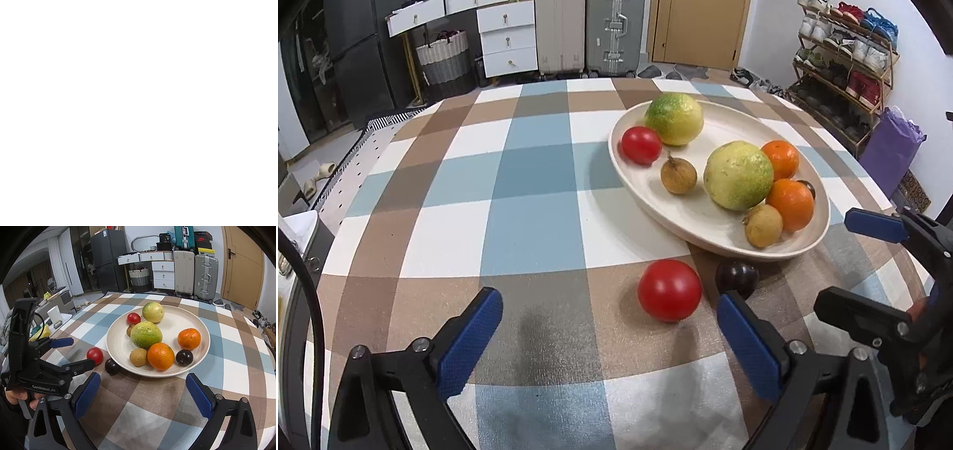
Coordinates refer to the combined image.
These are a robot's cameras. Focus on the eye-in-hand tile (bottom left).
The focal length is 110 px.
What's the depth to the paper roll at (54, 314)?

Close to 0.496 m.

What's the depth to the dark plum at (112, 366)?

Close to 0.154 m.

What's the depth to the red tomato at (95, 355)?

Close to 0.166 m.

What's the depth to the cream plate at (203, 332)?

Close to 0.181 m.

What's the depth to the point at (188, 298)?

Close to 1.380 m.

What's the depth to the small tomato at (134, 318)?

Close to 0.228 m.

